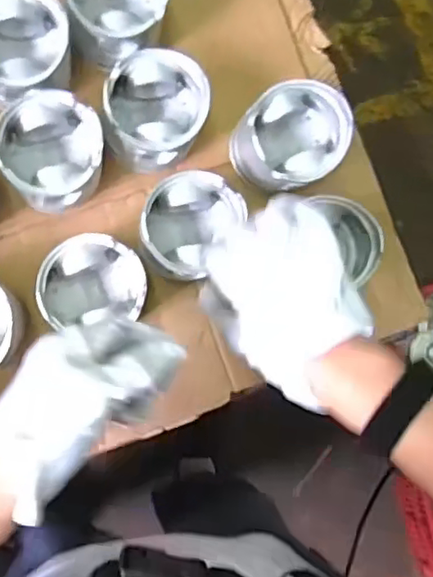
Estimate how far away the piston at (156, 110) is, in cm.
59.0
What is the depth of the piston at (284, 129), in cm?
59.9
